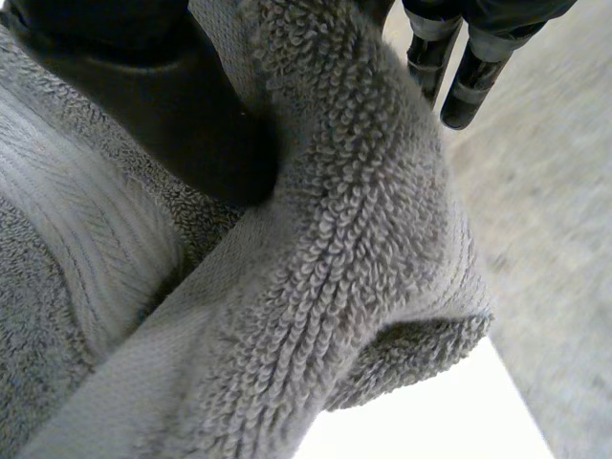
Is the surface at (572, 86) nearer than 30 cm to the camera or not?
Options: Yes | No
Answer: No
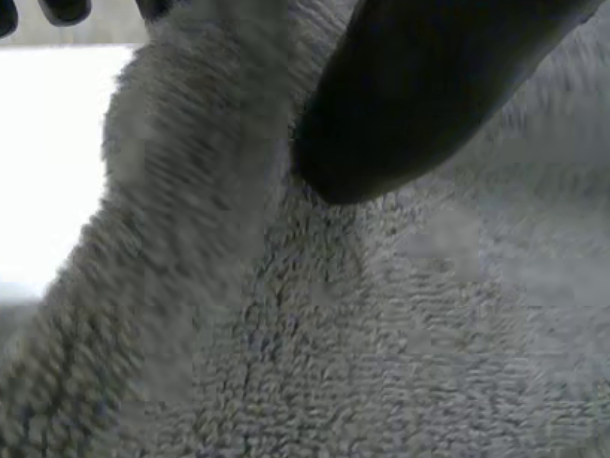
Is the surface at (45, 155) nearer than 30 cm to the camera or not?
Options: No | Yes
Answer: No
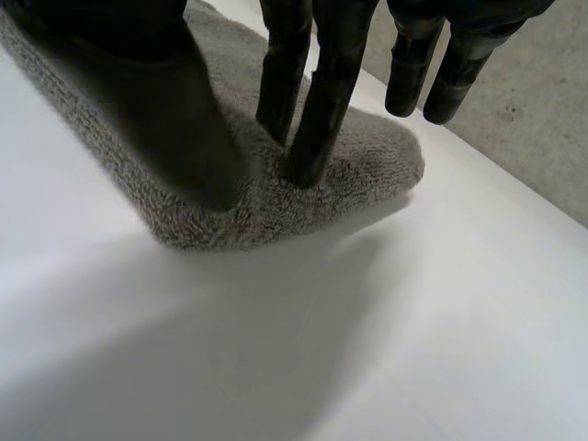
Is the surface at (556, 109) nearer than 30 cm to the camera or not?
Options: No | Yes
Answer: No
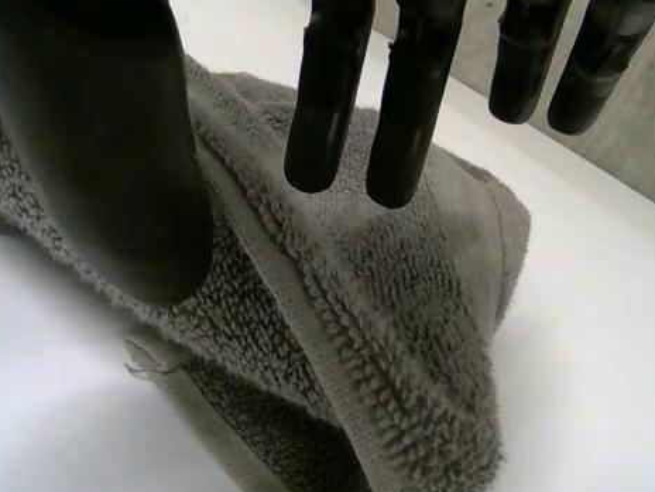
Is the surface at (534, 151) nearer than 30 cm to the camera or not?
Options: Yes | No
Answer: No
